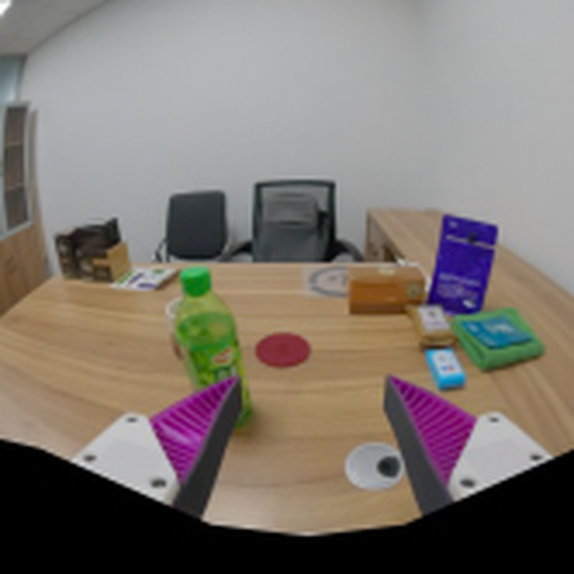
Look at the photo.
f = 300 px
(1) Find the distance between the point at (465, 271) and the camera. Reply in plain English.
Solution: The range from the camera to the point at (465, 271) is 52.1 cm.
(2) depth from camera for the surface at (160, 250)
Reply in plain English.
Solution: Measured from the camera, the surface at (160, 250) is 182.3 cm away.
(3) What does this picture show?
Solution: A two-fingered gripper reaches over a wooden office table holding a green bottle, a purple pouch, a brown box, a green cloth and other small items, with two office chairs behind it.
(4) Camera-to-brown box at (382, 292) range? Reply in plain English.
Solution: Relative to the camera, the brown box at (382, 292) sits at a depth of 55.8 cm.
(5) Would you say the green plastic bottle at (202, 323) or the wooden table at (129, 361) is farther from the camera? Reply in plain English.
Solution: Of the green plastic bottle at (202, 323) and the wooden table at (129, 361), the one farther from the camera is the wooden table.
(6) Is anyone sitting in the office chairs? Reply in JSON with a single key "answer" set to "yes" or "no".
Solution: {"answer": "no"}
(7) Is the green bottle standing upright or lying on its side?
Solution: The green bottle is standing upright.
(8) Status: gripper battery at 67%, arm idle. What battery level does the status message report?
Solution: 67%
